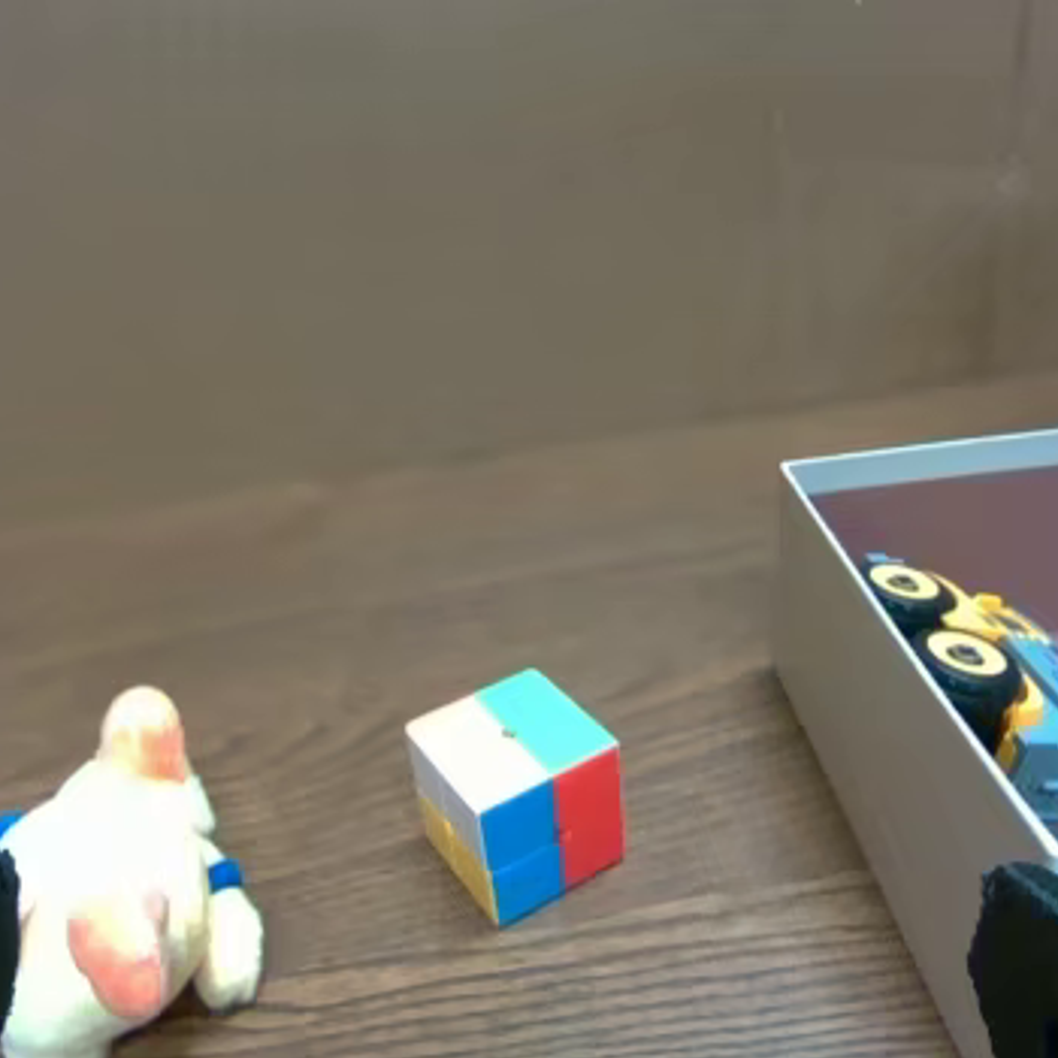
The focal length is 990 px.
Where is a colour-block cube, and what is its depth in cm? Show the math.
Position in the image: (515, 757)
Opposite edges: (475, 697), (570, 886)
Size in pixels = √((570 - 475)² + (886 - 697)²) = 212 px
Real size ≈ 6.5 cm
Depth = focal length · real size / size in pixels = 990 · 6.5 / 212 = 30.4 cm
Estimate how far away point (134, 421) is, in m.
0.579
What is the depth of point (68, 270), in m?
0.534
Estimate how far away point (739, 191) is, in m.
0.563
